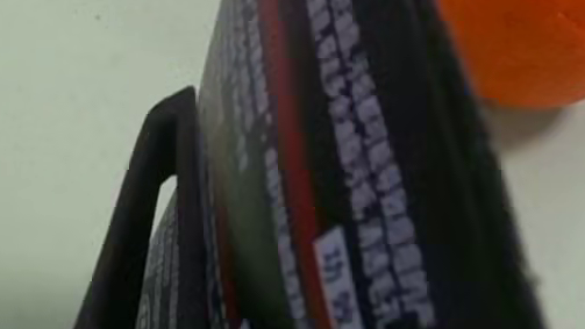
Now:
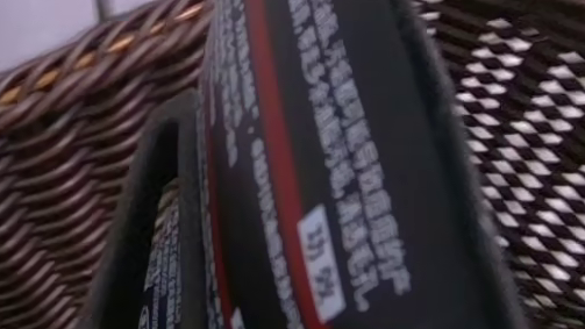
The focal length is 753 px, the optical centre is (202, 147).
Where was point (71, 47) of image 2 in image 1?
out of view
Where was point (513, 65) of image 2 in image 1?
out of view
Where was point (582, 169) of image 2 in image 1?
out of view
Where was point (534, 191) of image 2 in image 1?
out of view
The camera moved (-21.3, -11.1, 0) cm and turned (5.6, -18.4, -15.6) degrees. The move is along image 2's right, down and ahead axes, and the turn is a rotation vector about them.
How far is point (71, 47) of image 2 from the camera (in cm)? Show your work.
In image 1: out of view, so can't triangulate
Estimated depth ≈ 18.4 cm
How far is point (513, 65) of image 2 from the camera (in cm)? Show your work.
In image 1: out of view, so can't triangulate
Estimated depth ≈ 22.1 cm
